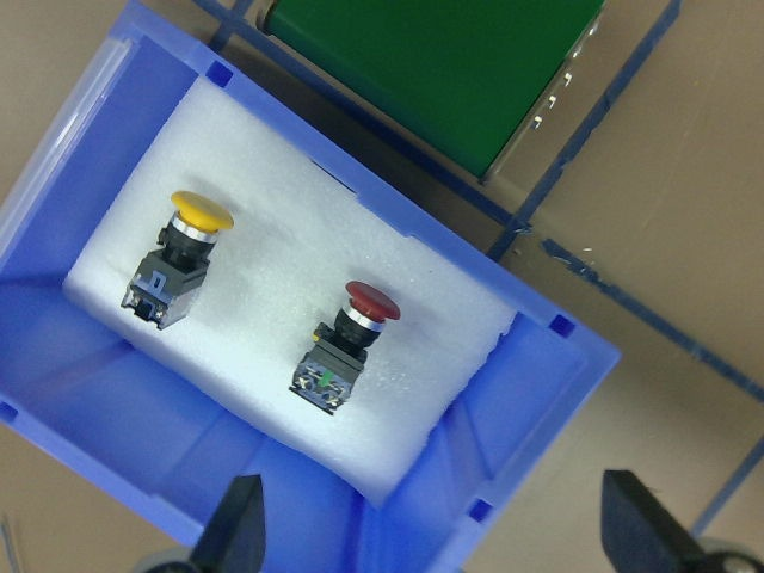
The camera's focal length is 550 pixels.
With sorted(objs, key=lambda o: -o.x), would the blue bin at (86, 396) appear after or before a detection at the image's centre column? Answer: after
Which has less clearance from the photo's bottom edge, the red button at (370, 301) or the yellow button at (203, 214)? Answer: the red button
If the red button at (370, 301) slid into the yellow button at (203, 214), which way would the yellow button at (203, 214) get knocked from the camera's view, right or left? Answer: left
From the camera's view, does putting your hand on the left side of the yellow button at (203, 214) and pushing move the yellow button at (203, 214) toward the red button at (370, 301)? Answer: yes
If something struck the blue bin at (86, 396) on its right as seen in the photo, would the blue bin at (86, 396) move toward the edge or the middle of the frame? Answer: the edge
